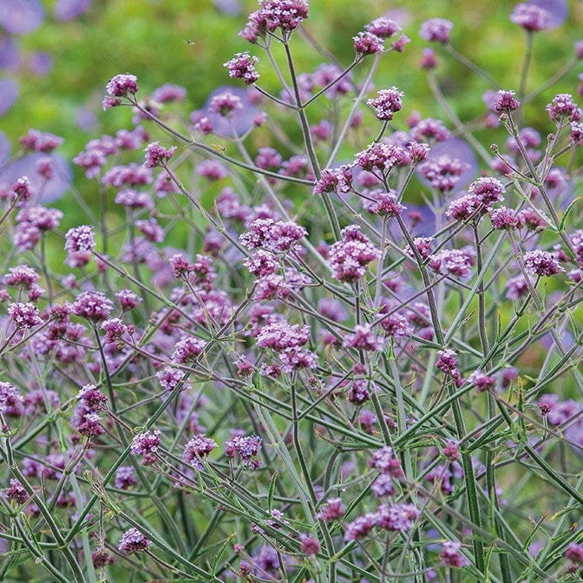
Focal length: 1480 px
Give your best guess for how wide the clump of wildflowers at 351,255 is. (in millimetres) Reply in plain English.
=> In reality, the clump of wildflowers at 351,255 is 40 mm wide.
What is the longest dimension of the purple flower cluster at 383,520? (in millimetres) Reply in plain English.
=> The overall length of the purple flower cluster at 383,520 works out to 51 mm.
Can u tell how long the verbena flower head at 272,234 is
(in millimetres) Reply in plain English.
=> Judging from the image, the verbena flower head at 272,234 is about 52 mm long.
